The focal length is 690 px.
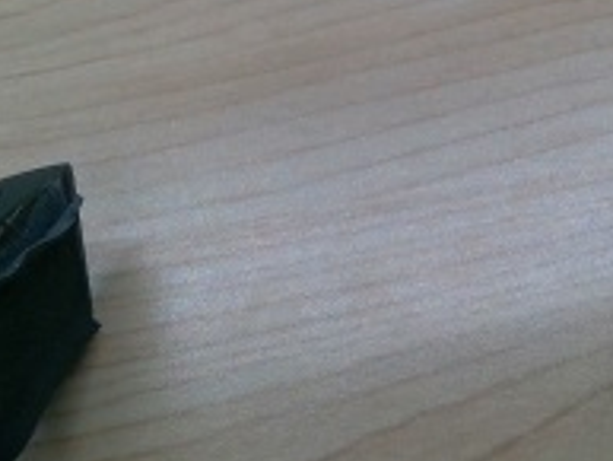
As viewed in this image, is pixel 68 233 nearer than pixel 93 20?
Yes

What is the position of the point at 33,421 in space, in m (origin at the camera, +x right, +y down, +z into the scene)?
(-0.029, 0.020, 0.078)

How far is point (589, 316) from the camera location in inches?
3.76

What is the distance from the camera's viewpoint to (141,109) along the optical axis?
11.2 centimetres

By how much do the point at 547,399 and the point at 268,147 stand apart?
0.180 feet

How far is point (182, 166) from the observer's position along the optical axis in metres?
0.108

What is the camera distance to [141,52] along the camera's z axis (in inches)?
4.57

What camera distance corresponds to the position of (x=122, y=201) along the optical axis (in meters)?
0.107

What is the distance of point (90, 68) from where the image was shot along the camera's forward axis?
0.116 meters

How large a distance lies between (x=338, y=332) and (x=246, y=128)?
0.117ft

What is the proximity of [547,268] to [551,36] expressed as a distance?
4.1cm

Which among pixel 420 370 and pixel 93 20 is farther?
pixel 93 20

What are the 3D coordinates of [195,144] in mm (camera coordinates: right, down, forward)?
(-17, -14, 110)

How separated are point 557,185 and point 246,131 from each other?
0.049 metres

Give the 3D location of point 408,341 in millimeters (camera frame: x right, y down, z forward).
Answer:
(14, 15, 96)

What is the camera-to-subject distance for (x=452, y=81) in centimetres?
11.0

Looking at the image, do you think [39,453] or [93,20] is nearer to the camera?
[39,453]

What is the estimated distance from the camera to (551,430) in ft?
0.297

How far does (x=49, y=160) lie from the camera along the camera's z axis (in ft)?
0.362

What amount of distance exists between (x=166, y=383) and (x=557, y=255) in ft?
0.191
